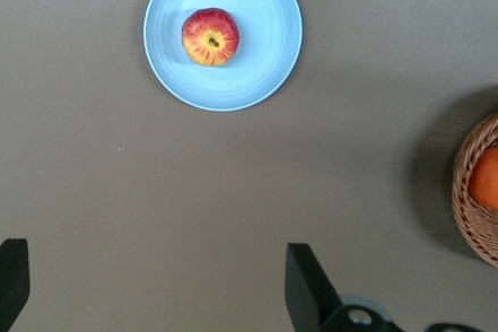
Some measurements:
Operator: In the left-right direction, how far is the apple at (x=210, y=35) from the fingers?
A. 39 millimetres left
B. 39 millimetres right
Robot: B. 39 millimetres right
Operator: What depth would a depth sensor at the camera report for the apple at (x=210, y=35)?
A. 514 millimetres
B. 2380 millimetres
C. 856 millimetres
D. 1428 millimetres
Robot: A. 514 millimetres
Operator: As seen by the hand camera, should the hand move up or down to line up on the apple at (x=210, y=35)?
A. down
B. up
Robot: B. up
